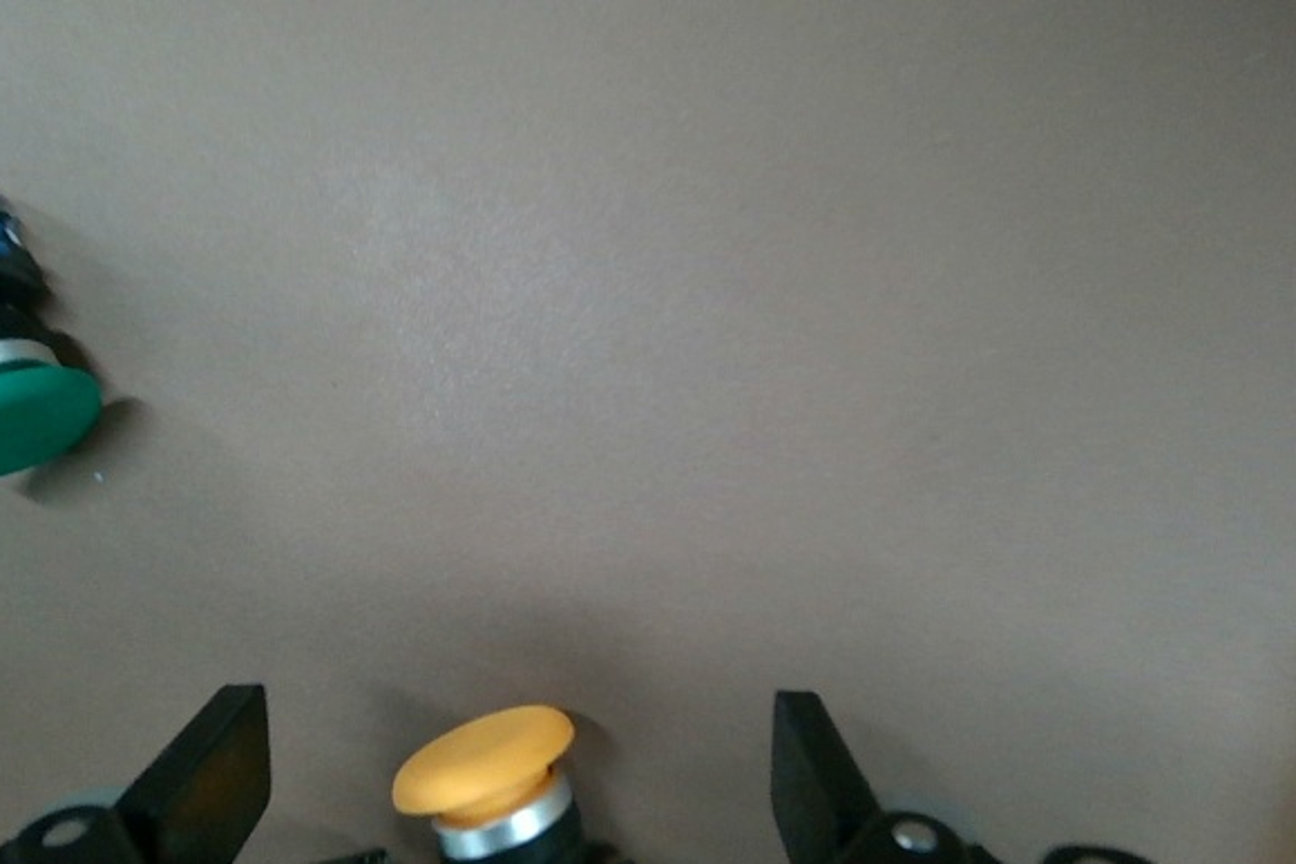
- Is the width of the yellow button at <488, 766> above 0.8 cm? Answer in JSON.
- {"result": true}
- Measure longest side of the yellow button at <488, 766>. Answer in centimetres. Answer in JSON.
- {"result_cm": 3.8}
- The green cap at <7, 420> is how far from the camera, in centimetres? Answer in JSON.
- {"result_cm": 19.0}
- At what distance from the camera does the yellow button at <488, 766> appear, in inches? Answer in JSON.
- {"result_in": 6.7}
